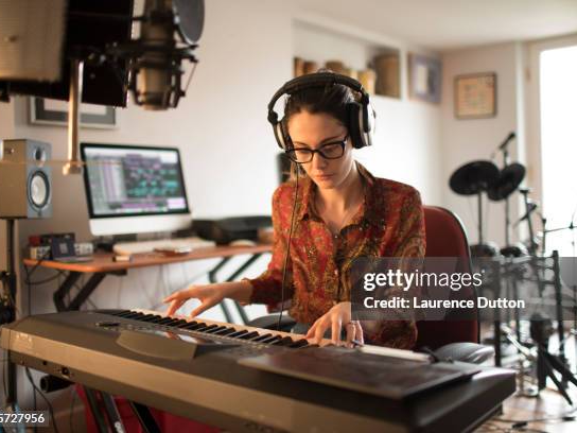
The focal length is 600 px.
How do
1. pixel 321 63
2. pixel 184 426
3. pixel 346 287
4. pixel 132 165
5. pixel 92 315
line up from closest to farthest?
pixel 92 315 → pixel 346 287 → pixel 184 426 → pixel 132 165 → pixel 321 63

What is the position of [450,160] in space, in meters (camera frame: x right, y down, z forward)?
(1.69, -0.58, 6.21)

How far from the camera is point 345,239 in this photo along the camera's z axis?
1631 mm

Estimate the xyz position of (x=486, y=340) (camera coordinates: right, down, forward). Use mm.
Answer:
(1548, 967, 4657)

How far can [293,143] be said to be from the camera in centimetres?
151

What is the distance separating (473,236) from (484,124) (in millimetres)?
1124

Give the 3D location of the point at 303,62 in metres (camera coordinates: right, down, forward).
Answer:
(0.12, -1.19, 4.60)

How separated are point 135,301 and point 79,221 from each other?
554mm

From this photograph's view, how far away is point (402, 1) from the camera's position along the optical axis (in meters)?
4.42

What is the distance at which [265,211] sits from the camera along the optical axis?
13.6 ft

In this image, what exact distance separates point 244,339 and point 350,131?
0.61 m

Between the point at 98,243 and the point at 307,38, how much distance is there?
2.66 metres

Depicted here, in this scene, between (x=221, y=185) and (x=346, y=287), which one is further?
(x=221, y=185)

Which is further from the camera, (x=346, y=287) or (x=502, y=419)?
(x=502, y=419)

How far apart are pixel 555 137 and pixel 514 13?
53.9 inches

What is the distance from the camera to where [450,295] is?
1652 mm

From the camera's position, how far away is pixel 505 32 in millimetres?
5385

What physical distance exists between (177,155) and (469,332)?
209 cm

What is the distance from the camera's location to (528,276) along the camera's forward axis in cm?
321

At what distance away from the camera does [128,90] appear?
114cm

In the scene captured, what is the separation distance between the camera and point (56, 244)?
2621 millimetres

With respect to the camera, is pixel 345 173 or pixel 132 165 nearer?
pixel 345 173

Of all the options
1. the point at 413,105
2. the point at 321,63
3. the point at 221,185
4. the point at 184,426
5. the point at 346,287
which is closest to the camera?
the point at 346,287
